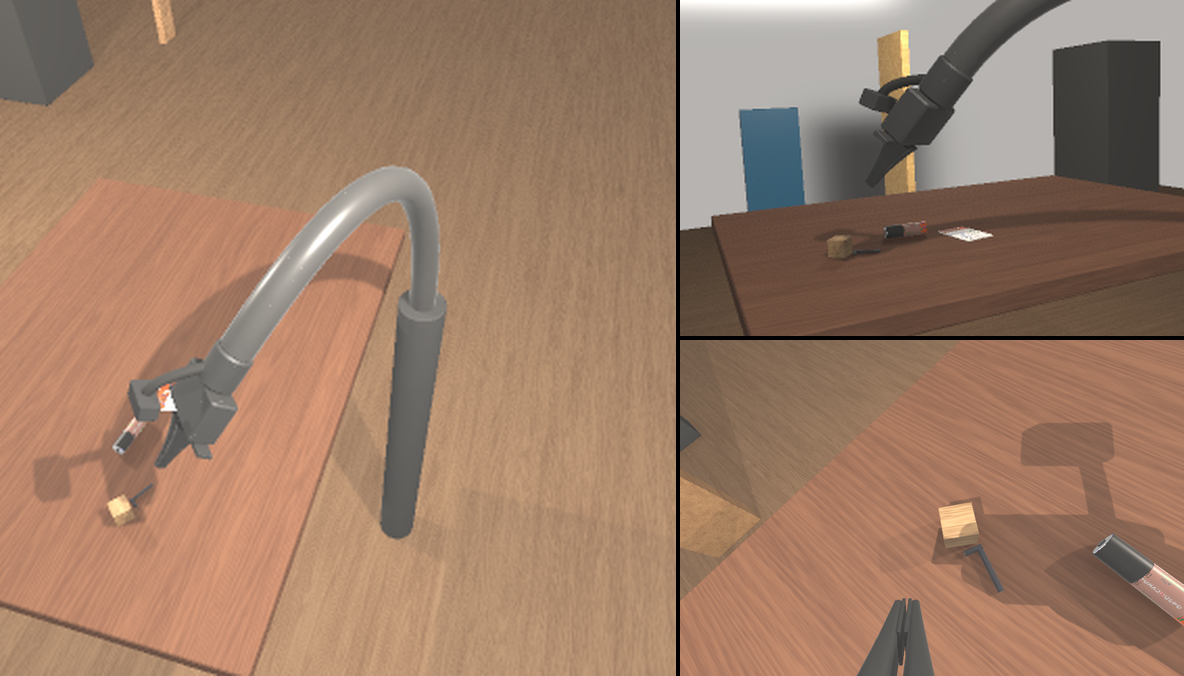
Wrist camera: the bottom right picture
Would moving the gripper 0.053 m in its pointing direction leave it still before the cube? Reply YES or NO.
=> YES
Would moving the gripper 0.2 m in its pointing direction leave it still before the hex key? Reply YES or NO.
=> NO
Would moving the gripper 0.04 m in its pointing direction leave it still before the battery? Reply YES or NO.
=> YES
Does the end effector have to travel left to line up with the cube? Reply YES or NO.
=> NO
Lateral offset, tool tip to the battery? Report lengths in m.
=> right by 0.158
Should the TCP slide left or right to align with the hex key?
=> right
